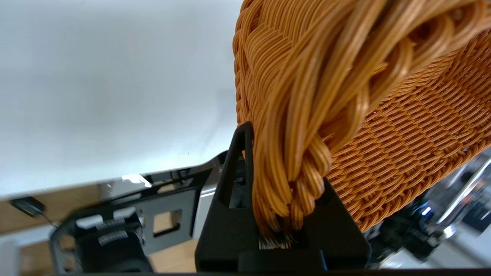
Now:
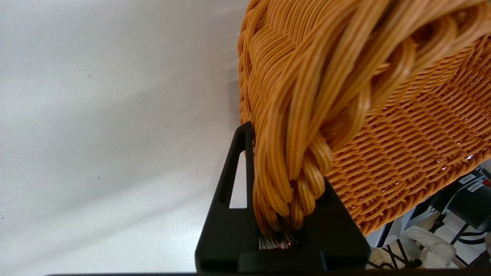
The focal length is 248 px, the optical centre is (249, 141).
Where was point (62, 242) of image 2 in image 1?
[130, 35]
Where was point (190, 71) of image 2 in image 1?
out of view
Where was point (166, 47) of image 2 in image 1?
out of view
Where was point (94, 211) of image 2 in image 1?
[159, 23]
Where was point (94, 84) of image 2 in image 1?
out of view
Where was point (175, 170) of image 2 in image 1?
[209, 23]
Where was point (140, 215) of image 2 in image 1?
[178, 45]
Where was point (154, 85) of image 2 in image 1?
out of view
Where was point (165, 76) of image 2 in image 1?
out of view
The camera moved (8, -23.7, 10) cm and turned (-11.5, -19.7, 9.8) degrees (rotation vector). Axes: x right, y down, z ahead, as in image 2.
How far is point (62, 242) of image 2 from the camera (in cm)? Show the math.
Match in image 1: (130, 35)
Lens distortion: small
Corrected for the turn = (130, 35) rotated by (11.5, 19.7, -9.8) degrees = (197, 2)
Shift in y = 2 − 242 = -240 px
Pixels from centre = 2 − 141 = -139 px
Depth = (focal length × move down − pixels from centre × move ahead) ÷ shift = (248 × (-23.7) − (-139) × 10) ÷ (-240) = (-5877.6 − (-1390)) ÷ (-240) = -4487.6 ÷ (-240) = 18.7 cm
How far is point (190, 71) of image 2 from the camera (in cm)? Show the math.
Match in image 1: out of view, so can't triangulate
Depth by eye ≈ 15.5 cm
